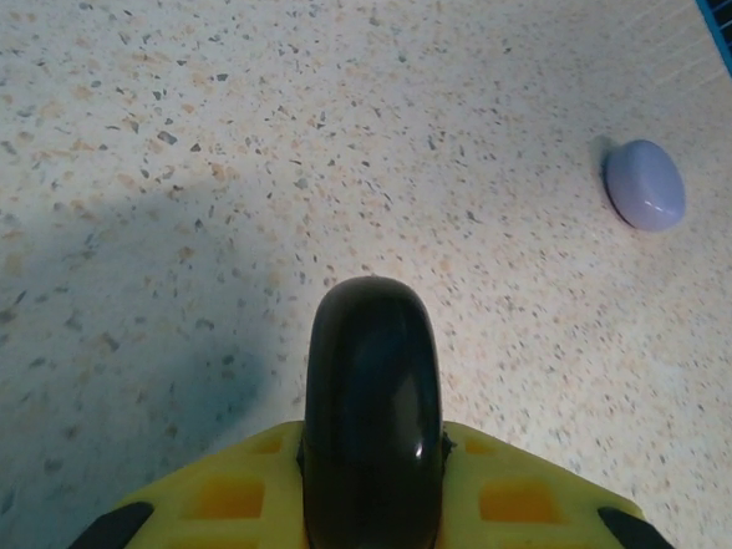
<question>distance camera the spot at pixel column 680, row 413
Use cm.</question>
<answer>23.5 centimeters</answer>
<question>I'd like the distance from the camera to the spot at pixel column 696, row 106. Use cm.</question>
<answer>35.5 centimeters</answer>
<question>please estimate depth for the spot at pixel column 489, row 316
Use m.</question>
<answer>0.180 meters</answer>
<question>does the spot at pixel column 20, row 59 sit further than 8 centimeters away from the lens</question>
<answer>yes</answer>
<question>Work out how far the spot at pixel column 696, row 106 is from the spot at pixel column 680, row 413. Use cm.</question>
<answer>24.4 centimeters</answer>
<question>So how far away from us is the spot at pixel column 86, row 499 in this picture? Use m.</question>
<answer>0.101 meters</answer>
